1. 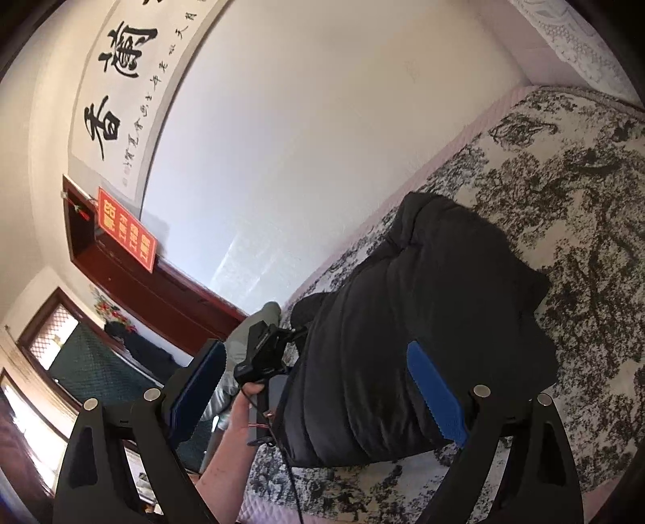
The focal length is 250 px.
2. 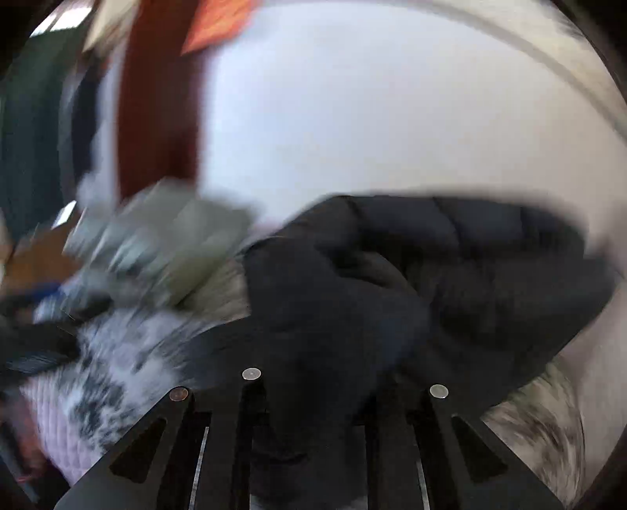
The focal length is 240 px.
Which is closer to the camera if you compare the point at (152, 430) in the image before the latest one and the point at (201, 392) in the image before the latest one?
It looks like the point at (152, 430) in the image before the latest one is nearer.
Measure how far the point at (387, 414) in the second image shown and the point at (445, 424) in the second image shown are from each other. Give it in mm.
The distance is about 18 mm.
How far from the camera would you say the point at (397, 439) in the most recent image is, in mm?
The point at (397, 439) in the most recent image sits about 50 mm away.
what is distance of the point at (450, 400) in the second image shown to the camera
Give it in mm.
Maybe 59 mm.
